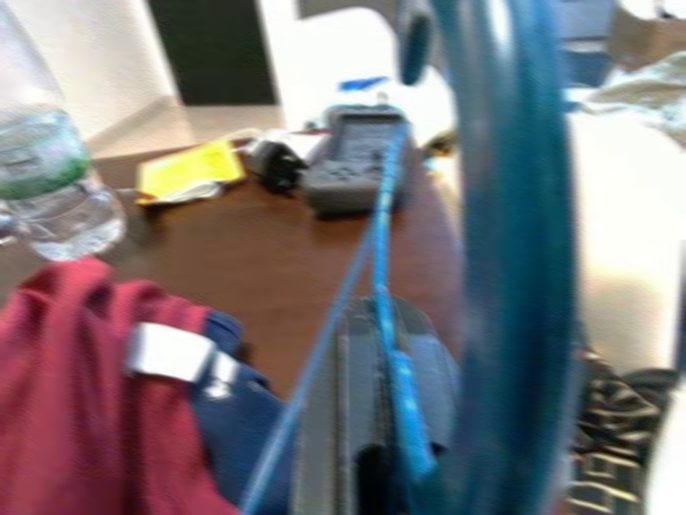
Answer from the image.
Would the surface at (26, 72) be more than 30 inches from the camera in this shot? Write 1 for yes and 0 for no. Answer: 0
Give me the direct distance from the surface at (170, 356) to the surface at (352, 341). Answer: approximately 6 inches
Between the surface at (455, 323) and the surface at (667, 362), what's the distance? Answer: approximately 13 inches
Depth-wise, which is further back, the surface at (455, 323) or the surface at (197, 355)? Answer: the surface at (455, 323)
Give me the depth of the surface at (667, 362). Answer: approximately 19 inches
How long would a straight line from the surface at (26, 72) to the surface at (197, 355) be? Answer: approximately 12 inches
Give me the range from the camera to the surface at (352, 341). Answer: approximately 3 inches
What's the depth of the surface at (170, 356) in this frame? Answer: approximately 8 inches
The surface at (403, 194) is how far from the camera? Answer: approximately 18 inches
